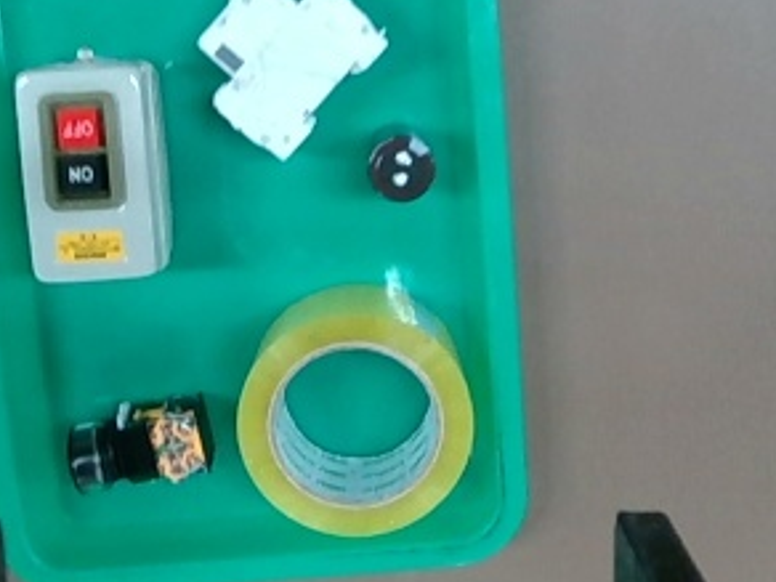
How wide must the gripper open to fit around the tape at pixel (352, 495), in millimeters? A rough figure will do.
107 mm
